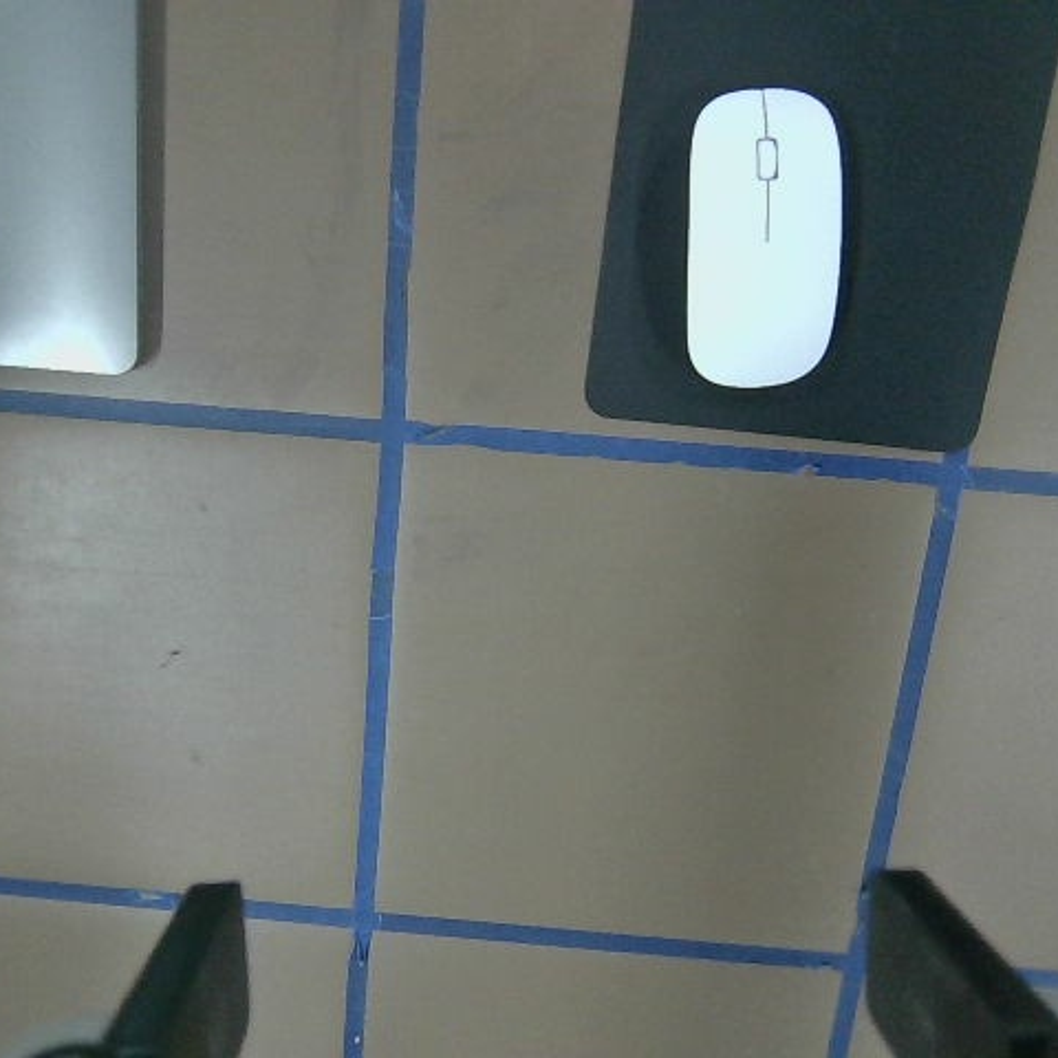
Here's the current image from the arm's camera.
How wide is the mouse at 765,144 from the gripper's point of view? Use inches. Just the number.
Answer: 2.3
Length of the mouse at 765,144? Use inches. Just the number.
Answer: 4.4
Please tell me the depth of the mouse at 765,144 as seen from the camera. Use inches. Just the number.
Answer: 15.1
